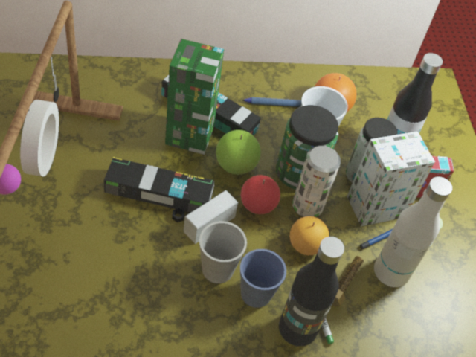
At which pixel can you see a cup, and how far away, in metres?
(261,275), 1.095 metres

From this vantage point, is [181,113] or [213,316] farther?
[181,113]

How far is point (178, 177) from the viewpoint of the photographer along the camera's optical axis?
3.832ft

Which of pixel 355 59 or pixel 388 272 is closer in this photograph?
pixel 388 272

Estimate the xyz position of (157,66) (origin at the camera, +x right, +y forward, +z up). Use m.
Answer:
(-0.155, 1.366, 0.215)

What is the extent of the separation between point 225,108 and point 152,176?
0.656 ft

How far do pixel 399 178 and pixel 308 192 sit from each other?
0.144 metres

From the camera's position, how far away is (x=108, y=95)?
1.306m

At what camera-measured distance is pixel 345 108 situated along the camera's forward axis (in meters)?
1.226

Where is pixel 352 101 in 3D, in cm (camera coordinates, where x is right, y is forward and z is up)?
(20.9, 130.1, 14.1)

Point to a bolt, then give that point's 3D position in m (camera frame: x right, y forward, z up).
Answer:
(347, 280), at (0.171, 1.107, -0.158)

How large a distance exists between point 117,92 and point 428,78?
55.5cm

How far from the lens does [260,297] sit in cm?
104.4

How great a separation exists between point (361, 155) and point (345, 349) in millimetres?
321

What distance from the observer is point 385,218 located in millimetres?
1197

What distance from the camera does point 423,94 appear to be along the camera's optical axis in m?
1.157

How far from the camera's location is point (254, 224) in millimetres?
1172

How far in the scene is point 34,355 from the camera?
996mm
